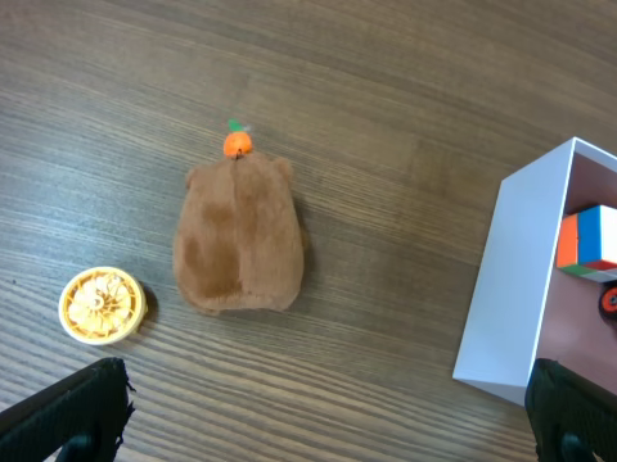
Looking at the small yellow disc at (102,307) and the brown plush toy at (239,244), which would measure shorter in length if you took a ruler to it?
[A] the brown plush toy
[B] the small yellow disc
B
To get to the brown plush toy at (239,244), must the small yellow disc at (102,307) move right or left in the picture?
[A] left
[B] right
B
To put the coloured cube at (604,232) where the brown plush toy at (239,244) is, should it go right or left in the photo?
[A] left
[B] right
A
